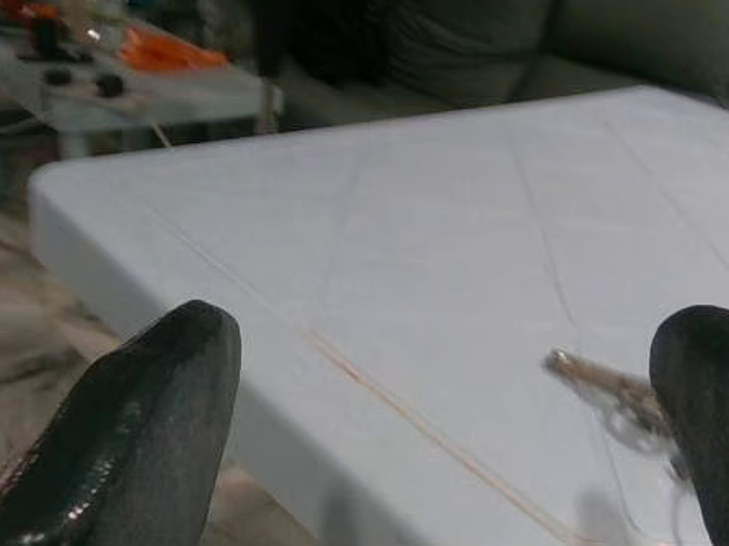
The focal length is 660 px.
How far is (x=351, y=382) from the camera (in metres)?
0.247

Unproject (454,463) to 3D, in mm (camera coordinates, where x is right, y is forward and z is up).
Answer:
(30, 219, -64)

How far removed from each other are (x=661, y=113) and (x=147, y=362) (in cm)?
77.3

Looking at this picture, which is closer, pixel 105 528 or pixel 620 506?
pixel 105 528

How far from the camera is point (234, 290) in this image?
285 mm

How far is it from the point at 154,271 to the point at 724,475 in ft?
0.820

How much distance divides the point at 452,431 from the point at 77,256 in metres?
0.191

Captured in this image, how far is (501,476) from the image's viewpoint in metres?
0.217

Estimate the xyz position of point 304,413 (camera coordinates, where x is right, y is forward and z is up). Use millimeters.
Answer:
(-21, 229, -49)

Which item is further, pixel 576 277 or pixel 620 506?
pixel 576 277

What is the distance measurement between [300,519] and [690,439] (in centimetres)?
16.5

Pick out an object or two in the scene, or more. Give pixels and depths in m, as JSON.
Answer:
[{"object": "keys", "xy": [617, 390], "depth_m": 0.264}]

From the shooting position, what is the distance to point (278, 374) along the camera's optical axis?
9.62 inches

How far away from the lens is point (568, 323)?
305mm

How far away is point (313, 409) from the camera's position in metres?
0.231

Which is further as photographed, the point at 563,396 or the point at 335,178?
the point at 335,178

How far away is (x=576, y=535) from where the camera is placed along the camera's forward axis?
7.88 inches

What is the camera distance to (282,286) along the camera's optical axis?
296 millimetres
